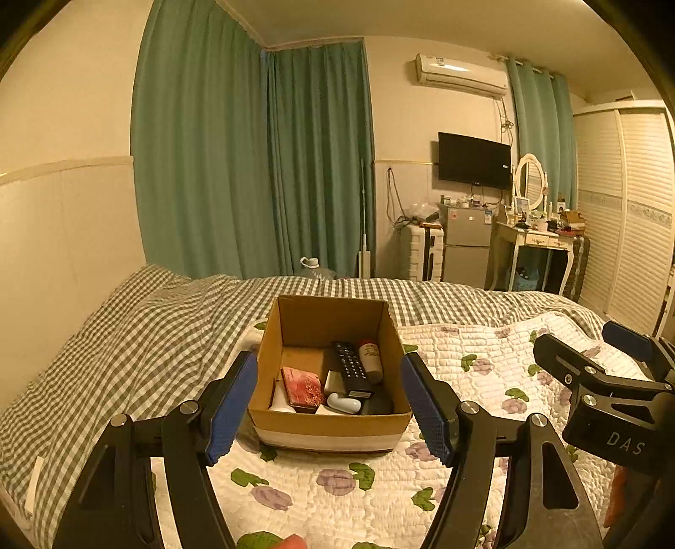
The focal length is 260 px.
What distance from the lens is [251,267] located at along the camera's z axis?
1762 millimetres

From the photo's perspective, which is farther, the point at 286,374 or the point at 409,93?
the point at 409,93

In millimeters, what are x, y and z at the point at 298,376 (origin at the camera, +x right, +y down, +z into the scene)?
(-39, 122, 351)

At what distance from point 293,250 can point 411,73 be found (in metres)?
1.941

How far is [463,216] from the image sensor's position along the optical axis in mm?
1593

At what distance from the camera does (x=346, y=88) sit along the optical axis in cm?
166.1

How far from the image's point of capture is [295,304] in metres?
0.417

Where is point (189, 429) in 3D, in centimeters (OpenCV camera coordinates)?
(-4.2, 4.3, 6.4)

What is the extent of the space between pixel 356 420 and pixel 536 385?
369 millimetres

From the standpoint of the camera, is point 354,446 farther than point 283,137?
No

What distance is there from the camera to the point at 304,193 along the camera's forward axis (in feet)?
6.903

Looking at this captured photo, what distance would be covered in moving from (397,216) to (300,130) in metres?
1.095

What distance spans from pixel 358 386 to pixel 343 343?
0.113 m

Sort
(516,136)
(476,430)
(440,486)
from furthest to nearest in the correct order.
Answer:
(516,136)
(440,486)
(476,430)

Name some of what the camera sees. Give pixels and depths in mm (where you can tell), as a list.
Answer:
- pale blue-white case [344,402]: 302 mm
- black remote [350,365]: 375 mm
- checked blanket [126,338]
- cardboard box [329,426]: 238 mm
- red-capped bottle [371,359]: 382 mm

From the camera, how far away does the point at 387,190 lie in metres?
1.986

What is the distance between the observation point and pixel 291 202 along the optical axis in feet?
7.070

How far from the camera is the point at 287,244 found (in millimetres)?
2250
